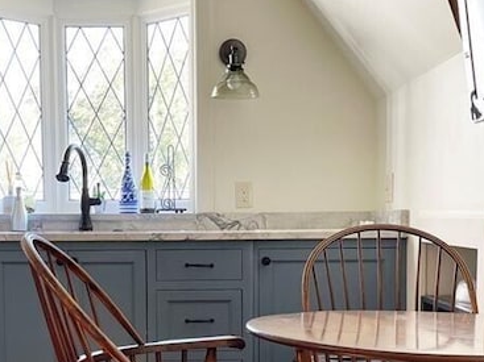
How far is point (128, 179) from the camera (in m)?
3.598
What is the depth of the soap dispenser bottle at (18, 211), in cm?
336.3
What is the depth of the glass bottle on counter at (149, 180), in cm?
360.2
